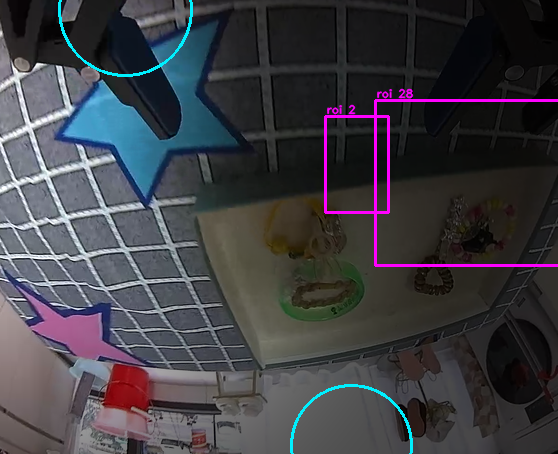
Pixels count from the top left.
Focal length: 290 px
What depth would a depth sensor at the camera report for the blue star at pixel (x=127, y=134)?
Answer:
around 0.156 m
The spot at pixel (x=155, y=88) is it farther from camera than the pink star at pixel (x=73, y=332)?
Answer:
no
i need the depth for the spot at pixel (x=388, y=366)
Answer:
around 1.646 m
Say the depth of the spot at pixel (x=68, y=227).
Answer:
around 0.193 m
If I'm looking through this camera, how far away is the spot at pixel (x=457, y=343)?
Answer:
around 1.537 m
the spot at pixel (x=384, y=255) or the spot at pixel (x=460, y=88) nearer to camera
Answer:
the spot at pixel (x=460, y=88)
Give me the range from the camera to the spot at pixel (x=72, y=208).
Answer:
around 0.184 m
